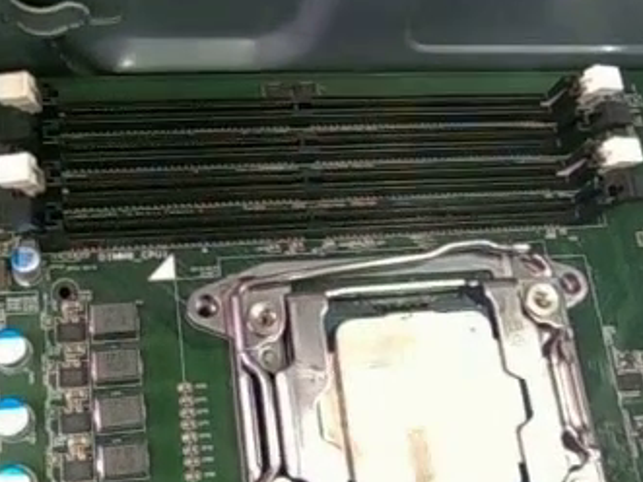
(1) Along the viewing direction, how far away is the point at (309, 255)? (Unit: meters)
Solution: about 0.192 m
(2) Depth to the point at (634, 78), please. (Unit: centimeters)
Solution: about 23.8 cm
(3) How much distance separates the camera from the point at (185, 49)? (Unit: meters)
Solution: about 0.198 m
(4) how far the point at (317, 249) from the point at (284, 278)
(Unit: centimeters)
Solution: about 1.4 cm
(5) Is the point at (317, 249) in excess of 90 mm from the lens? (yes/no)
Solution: yes
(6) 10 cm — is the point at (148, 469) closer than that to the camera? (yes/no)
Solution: no
